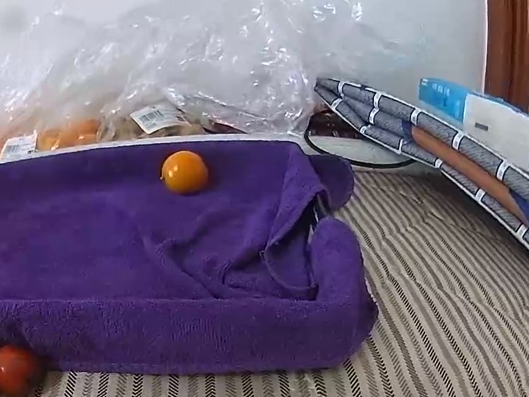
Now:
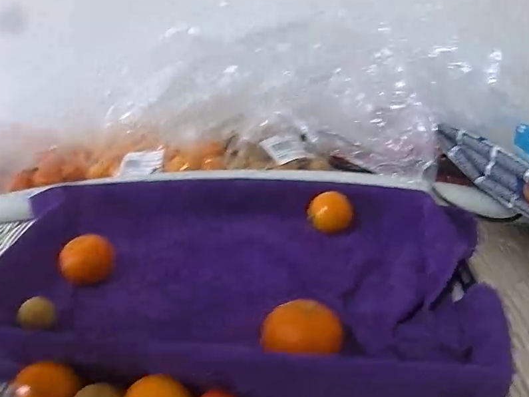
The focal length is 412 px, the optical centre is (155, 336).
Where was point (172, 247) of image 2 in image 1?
[25, 221]
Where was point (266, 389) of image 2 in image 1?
[57, 340]
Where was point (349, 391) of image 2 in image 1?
[141, 336]
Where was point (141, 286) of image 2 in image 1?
out of view
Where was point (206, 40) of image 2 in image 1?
[85, 21]
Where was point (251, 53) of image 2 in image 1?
[128, 30]
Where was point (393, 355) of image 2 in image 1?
[216, 301]
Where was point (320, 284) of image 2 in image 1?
[154, 239]
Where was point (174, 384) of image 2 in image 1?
out of view
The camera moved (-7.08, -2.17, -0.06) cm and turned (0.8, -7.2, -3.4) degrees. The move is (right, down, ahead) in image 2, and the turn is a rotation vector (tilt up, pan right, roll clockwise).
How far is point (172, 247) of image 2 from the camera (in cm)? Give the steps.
Same point in image 1: (25, 221)
Lens distortion: too large to triangulate
Depth ≈ 31.6 cm
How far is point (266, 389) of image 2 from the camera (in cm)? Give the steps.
Same point in image 1: (57, 340)
Lens distortion: small
Corrected for the turn = (57, 340) rotated by (-0.8, 7.2, 3.4) degrees = (110, 341)
Shift in x = 110 − 266 = -156 px
Pixels from centre = 110 − 155 = -45 px
Depth = (focal length × move right − pixels from centre × move ahead) / shift = (412 × (-7.08) − (-45) × (-0.06)) / (-156) = (-2916.96 − 2.7) / (-156) = -2919.66 / (-156) = 18.7 cm
